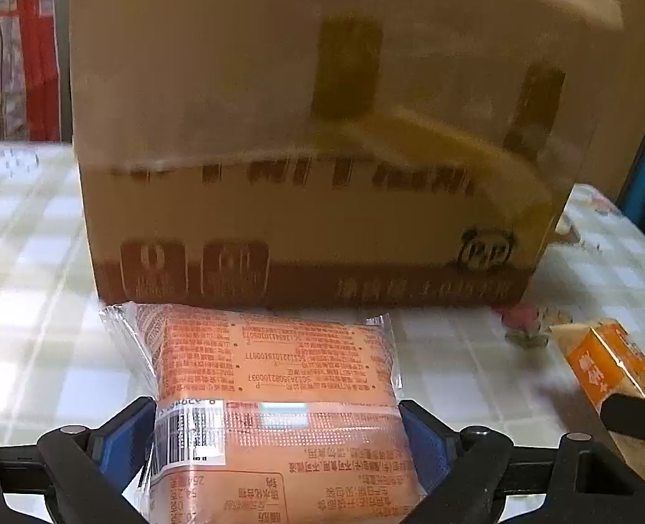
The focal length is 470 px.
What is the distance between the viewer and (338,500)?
0.372ft

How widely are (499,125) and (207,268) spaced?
19.9 centimetres

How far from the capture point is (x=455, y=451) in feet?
0.325

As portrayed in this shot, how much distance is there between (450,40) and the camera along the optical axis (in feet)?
0.727

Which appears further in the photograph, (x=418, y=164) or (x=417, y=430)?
(x=418, y=164)

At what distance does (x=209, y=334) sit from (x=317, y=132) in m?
0.144

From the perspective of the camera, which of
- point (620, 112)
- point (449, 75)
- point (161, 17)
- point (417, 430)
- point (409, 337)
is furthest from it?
point (620, 112)

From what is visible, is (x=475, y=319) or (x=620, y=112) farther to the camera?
(x=620, y=112)

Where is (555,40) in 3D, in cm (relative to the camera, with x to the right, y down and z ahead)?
(13.3, -12.4, 21.9)

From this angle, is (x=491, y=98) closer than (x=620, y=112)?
Yes

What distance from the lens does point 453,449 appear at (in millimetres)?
100

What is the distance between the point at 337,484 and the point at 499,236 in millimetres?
235

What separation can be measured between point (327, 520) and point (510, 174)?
235mm

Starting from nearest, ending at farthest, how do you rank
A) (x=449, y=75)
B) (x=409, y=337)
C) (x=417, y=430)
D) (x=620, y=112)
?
(x=417, y=430) → (x=449, y=75) → (x=409, y=337) → (x=620, y=112)

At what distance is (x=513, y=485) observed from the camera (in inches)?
3.35

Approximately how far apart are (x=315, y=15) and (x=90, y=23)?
0.349 feet

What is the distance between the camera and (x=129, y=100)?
20.1cm

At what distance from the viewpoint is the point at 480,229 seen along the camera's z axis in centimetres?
30.0

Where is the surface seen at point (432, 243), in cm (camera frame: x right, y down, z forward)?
(7.3, -1.3, 30.5)

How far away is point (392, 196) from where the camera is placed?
0.282 meters

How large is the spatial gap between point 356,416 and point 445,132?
0.180 m

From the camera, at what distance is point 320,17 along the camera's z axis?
210 mm

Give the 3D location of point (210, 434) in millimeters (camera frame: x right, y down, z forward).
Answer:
(-30, 46, 118)
